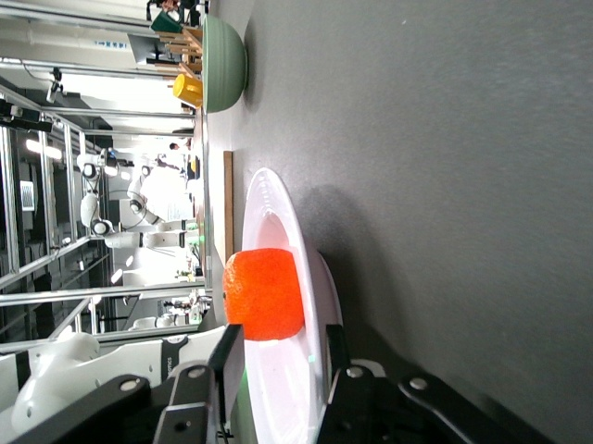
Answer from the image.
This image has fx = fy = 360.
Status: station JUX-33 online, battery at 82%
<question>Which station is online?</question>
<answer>JUX-33</answer>
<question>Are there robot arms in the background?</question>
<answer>Yes, there are</answer>
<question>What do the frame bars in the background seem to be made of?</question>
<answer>Metal</answer>
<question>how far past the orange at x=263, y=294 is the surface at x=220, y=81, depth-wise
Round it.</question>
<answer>0.26 m</answer>
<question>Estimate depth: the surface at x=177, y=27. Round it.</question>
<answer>1.06 m</answer>
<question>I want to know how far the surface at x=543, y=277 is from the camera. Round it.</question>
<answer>0.09 m</answer>
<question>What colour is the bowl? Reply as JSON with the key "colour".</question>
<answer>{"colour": "green"}</answer>
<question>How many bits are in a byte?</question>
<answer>Eight bits</answer>
